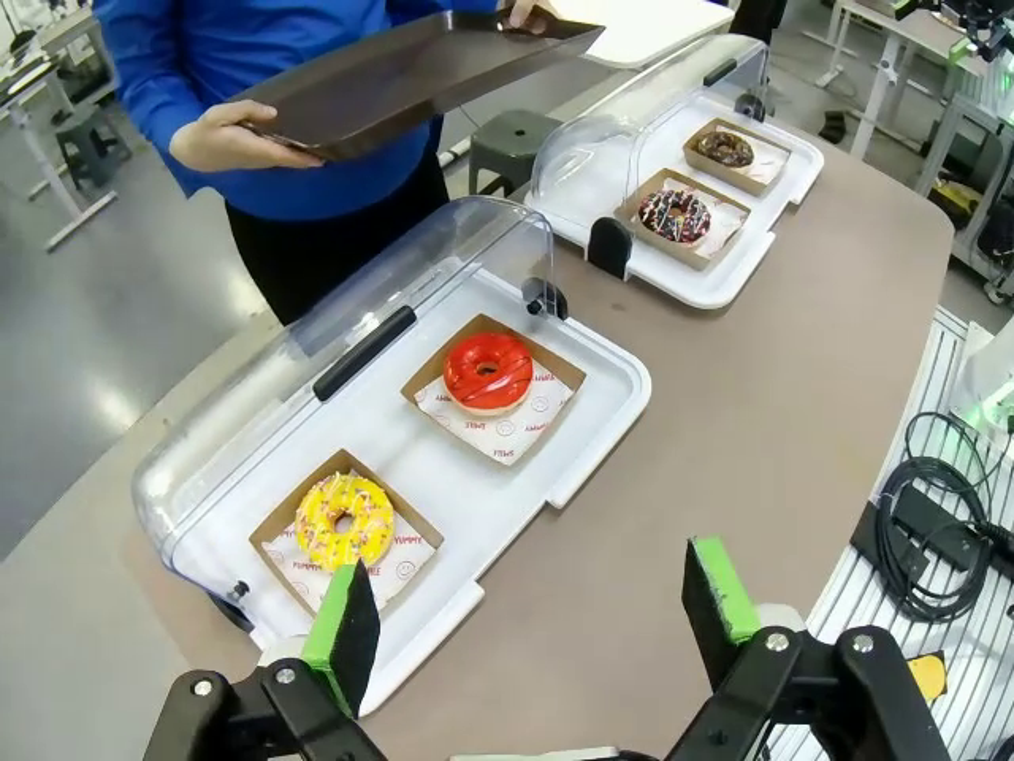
To get the yellow donut at 339,495 centred in the shot as soon as possible, should the camera turn right or left?

left

Using the usual image convention with the origin at the top-left corner, which has a greater row index: the yellow donut at 339,495 or the reddish donut at 487,368?

the yellow donut

